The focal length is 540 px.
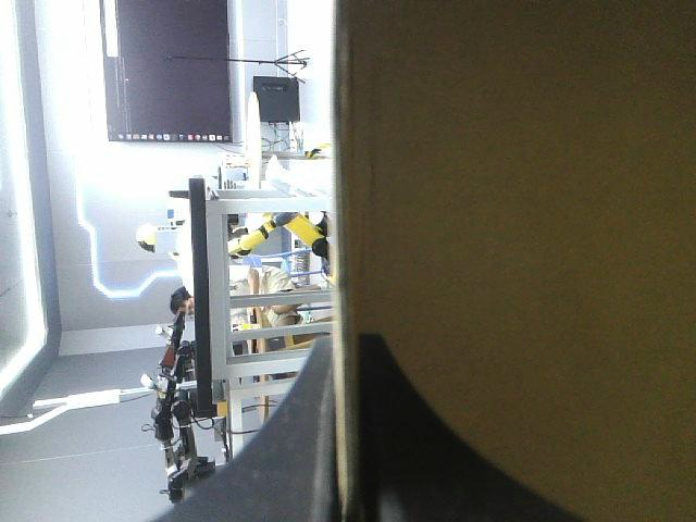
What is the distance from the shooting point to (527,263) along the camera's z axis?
0.445 feet

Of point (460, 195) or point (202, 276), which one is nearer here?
point (460, 195)

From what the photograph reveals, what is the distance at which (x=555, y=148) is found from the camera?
0.439 ft

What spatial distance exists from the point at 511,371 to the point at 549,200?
0.04m

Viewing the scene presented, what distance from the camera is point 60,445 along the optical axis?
12.551 ft

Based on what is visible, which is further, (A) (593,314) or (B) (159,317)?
(B) (159,317)

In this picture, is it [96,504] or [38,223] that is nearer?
[96,504]

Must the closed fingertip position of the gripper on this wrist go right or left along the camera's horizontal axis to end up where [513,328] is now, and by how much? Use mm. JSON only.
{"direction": "right", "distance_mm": 42}

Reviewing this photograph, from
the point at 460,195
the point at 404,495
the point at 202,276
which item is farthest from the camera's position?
the point at 202,276

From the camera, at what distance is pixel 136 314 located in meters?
5.19

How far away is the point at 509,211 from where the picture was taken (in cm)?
13.4

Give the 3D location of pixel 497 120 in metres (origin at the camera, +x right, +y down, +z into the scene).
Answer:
(0.038, -0.028, 0.132)

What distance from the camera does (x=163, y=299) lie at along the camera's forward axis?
5189 mm

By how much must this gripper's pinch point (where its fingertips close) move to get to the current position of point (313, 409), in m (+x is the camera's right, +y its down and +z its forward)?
(-0.006, -0.004, -0.034)

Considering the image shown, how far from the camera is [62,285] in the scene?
16.492 feet

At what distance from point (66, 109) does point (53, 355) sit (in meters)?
2.25

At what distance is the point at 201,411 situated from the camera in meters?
1.74

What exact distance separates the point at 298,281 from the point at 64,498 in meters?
1.99

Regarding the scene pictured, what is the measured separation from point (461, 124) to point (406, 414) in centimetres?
7.5

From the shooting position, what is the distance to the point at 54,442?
12.666ft

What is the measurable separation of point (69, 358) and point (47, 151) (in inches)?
74.57

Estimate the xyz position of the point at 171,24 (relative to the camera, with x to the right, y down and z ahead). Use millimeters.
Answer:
(-1490, -1816, 4686)

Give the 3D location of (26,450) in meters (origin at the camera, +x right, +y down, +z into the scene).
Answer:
(-2.210, 1.513, 3.787)

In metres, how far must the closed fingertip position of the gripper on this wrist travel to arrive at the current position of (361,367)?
0.02

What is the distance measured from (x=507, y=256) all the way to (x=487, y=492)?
80mm

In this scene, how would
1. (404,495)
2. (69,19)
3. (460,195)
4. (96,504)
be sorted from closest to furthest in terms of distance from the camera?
(404,495) → (460,195) → (96,504) → (69,19)

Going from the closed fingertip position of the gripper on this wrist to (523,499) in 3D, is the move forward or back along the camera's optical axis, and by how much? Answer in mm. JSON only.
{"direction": "back", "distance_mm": 59}
